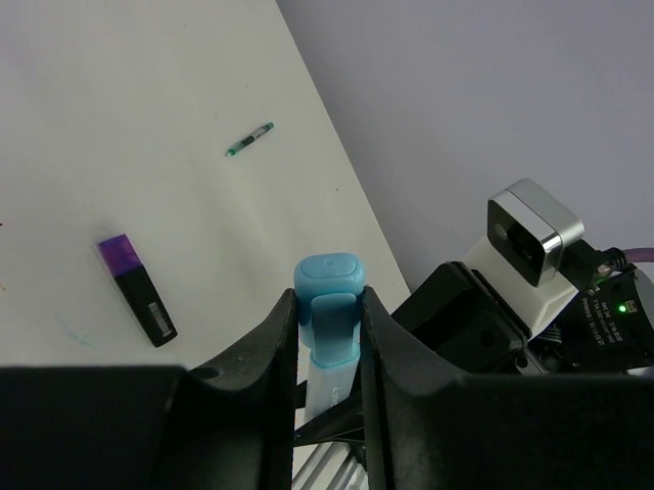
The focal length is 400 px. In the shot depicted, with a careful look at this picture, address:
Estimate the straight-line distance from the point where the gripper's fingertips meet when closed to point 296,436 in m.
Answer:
0.096

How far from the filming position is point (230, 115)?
53.8 cm

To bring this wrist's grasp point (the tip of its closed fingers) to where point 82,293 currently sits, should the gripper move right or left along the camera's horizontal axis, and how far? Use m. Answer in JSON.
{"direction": "left", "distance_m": 0.205}

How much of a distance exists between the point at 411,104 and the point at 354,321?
0.676 meters

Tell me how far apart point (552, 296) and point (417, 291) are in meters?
0.069

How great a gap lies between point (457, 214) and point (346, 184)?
8.71 inches

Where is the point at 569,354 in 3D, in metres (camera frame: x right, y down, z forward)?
(0.146, 0.067, 0.244)

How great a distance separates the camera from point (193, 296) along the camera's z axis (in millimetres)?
409

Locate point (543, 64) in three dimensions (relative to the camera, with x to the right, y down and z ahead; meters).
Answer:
(0.331, -0.285, 0.623)

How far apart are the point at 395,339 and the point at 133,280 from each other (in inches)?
12.48

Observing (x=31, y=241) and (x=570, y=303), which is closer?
(x=570, y=303)

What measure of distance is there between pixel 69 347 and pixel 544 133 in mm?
702

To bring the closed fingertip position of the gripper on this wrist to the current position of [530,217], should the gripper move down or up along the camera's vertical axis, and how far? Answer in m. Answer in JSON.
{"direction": "up", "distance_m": 0.032}

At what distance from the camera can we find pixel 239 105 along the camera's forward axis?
1.836 ft

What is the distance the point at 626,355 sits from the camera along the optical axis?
8.85 inches

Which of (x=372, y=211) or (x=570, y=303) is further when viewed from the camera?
(x=372, y=211)

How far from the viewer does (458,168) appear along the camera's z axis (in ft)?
2.419

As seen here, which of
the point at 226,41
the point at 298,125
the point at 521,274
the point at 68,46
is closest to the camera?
the point at 521,274

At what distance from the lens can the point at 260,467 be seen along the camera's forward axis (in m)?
0.068

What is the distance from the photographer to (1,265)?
0.291 m

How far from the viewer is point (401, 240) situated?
32.96 inches

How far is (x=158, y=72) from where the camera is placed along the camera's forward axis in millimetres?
463

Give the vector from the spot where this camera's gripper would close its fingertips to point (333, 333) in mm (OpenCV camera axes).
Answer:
(2, 14, 1)

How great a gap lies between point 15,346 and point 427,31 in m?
0.719

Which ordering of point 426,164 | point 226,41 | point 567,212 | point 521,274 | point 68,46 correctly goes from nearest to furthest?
point 567,212, point 521,274, point 68,46, point 226,41, point 426,164

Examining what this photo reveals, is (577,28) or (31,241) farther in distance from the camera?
(577,28)

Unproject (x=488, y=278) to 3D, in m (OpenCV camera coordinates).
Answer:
(0.086, 0.018, 0.221)
